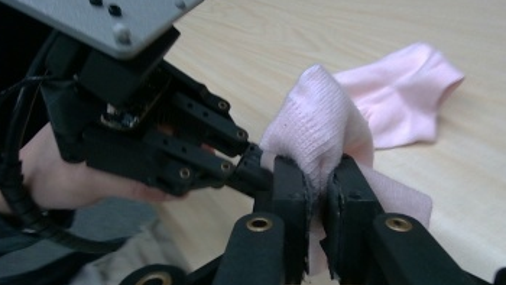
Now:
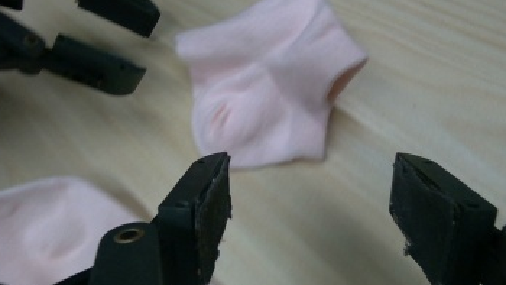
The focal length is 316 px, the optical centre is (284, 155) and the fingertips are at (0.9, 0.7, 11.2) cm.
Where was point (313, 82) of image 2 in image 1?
[428, 93]
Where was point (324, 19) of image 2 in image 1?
[436, 58]
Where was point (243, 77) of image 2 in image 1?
[379, 95]
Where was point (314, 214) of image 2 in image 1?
[431, 172]
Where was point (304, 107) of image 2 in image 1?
[420, 110]
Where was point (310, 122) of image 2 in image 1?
[424, 119]
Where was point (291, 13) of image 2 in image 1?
[413, 57]
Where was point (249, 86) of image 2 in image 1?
[382, 100]
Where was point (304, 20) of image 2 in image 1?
[422, 60]
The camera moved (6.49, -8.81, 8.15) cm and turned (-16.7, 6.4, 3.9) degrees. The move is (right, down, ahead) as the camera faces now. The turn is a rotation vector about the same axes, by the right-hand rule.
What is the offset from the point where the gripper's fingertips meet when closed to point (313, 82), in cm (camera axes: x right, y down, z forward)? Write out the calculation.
Same point in image 1: (428, 93)
Lens distortion: small
With the camera's turn undone = (428, 93) rotated by (16.7, -6.4, -3.9) degrees = (392, -16)
Parallax in y = -16 - 82 = -98 px
Pixels from centre = -16 - 155 = -171 px
Depth = (focal length × move down - pixels from centre × move ahead) / parallax = (316 × (-8.81) - (-171) × 8.15) / (-98) = (-2783.96 - (-1393.65)) / (-98) = -1390.31 / (-98) = 14.2 cm
Right of the camera = (x - centre x) × depth / focal length = (313 - 284) × 14.2 / 316 = 1.3 cm
Down from the camera = (y - centre y) × depth / focal length = (82 - 155) × 14.2 / 316 = -3.3 cm
Offset = (right, down, depth) - fingertips = (1.3, -3.3, 14.2) - (0.9, 0.7, 11.2) = (0.4, -4.0, 3.0) cm
Between the fingers? no
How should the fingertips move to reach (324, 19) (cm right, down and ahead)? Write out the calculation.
Same point in image 1: (436, 58)
Lens distortion: small
With the camera's turn undone = (436, 58) rotated by (16.7, -6.4, -3.9) degrees = (403, -59)
Parallax in x = 403 - 324 = 79 px
Pixels from centre = 403 - 284 = 119 px
Depth = (focal length × move right - pixels from centre × move ahead) / parallax = (316 × 6.49 - 119 × 8.15) / 79 = (2050.84 - 969.85) / 79 = 1080.99 / 79 = 13.7 cm
Right of the camera = (x - centre x) × depth / focal length = (324 - 284) × 13.7 / 316 = 1.7 cm
Down from the camera = (y - centre y) × depth / focal length = (19 - 155) × 13.7 / 316 = -5.9 cm
Offset = (right, down, depth) - fingertips = (1.7, -5.9, 13.7) - (0.9, 0.7, 11.2) = (0.8, -6.6, 2.5) cm
Between the fingers? no
